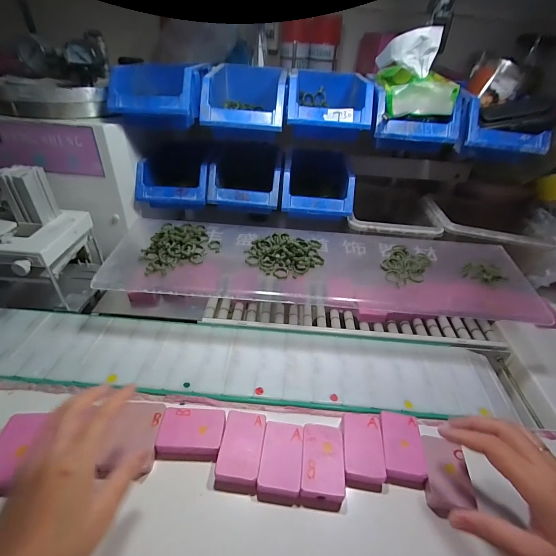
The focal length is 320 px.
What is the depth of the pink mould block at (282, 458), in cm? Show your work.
Opposite edges: (287, 423), (275, 503)
Physical size ≈ 8.7 cm
Size in the image = √((287 - 275)² + (503 - 423)²) = 81 px
Depth = focal length · physical size / size in the image = 320 · 8.7 / 81 = 34.4 cm
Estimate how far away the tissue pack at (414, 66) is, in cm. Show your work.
Opposite edges: (417, 28), (417, 117)
Physical size ≈ 13.7 cm
Size in the image = 117 - 28 = 89 px
Depth = focal length · physical size / size in the image = 320 · 13.7 / 89 = 49.3 cm
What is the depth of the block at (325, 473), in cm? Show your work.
Opposite edges: (327, 425), (322, 510)
Physical size ≈ 9.2 cm
Size in the image = √((327 - 322)² + (510 - 425)²) = 85 px
Depth = focal length · physical size / size in the image = 320 · 9.2 / 85 = 34.6 cm
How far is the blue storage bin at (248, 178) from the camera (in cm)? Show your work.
Opposite edges: (208, 179), (280, 179)
Physical size ≈ 13.7 cm
Size in the image = 280 - 208 = 72 px
Depth = focal length · physical size / size in the image = 320 · 13.7 / 72 = 60.9 cm
